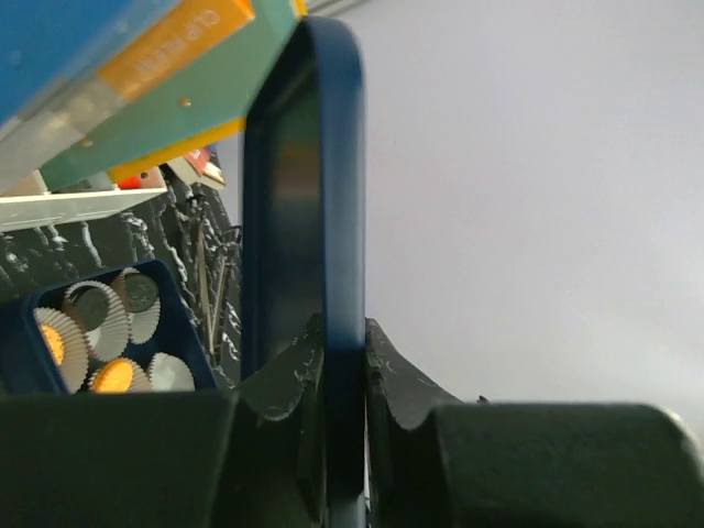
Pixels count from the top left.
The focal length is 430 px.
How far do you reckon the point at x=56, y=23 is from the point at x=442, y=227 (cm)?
69.0
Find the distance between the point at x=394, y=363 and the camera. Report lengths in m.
0.099
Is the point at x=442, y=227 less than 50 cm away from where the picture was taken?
No.
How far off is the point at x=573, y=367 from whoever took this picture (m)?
0.838
